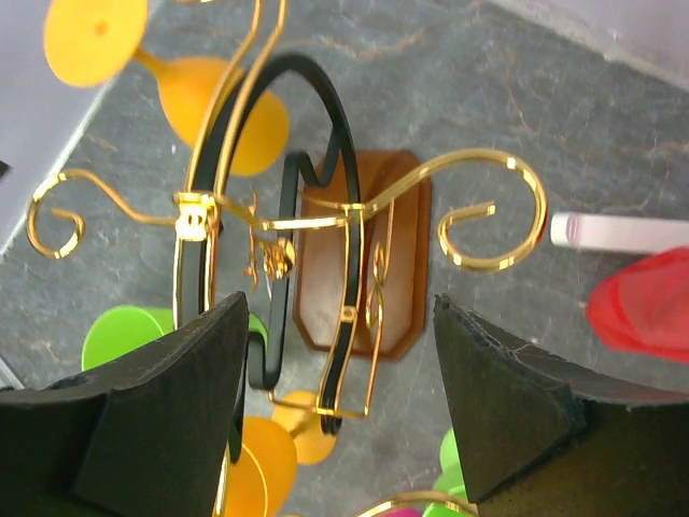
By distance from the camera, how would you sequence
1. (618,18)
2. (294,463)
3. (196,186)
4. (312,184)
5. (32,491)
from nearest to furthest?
(32,491) → (196,186) → (312,184) → (294,463) → (618,18)

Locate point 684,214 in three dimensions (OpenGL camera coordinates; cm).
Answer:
(29.8, 4.0, -36.5)

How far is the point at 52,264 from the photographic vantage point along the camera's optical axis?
0.57 meters

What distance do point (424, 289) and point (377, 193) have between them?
0.352 ft

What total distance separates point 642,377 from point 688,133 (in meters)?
0.22

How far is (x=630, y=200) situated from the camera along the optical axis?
0.38 m

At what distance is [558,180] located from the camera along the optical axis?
0.40 metres

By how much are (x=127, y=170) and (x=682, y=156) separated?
2.011 feet

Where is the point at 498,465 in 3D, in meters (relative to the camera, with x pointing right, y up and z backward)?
(0.033, -0.044, -0.088)

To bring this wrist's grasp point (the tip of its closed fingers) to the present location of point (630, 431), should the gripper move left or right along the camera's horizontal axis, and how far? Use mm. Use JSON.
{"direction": "right", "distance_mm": 36}

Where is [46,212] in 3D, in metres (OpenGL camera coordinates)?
(-0.417, 0.066, -0.583)

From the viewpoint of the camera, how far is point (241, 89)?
7.18 inches

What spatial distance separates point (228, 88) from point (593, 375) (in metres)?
0.17

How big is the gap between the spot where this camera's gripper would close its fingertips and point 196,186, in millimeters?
76

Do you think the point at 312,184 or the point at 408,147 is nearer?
the point at 312,184

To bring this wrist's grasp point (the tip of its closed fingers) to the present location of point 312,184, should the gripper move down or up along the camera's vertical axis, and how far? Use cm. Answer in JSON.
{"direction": "up", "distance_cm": 6.9}

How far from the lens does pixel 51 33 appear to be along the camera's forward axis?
24.6cm

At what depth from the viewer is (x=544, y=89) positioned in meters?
0.41

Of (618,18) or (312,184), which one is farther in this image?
(618,18)

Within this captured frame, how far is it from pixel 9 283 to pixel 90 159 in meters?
0.21

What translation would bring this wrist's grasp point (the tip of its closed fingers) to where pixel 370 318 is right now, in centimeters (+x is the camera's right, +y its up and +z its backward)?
(2.8, -4.1, -26.9)

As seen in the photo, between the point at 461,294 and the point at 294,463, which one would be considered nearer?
the point at 294,463

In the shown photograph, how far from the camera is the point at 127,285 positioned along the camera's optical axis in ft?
1.73

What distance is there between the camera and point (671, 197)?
0.37 metres

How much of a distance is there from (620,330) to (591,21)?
27.6 cm

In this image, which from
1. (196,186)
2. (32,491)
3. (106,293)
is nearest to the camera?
(32,491)

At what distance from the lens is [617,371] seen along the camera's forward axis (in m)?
0.37
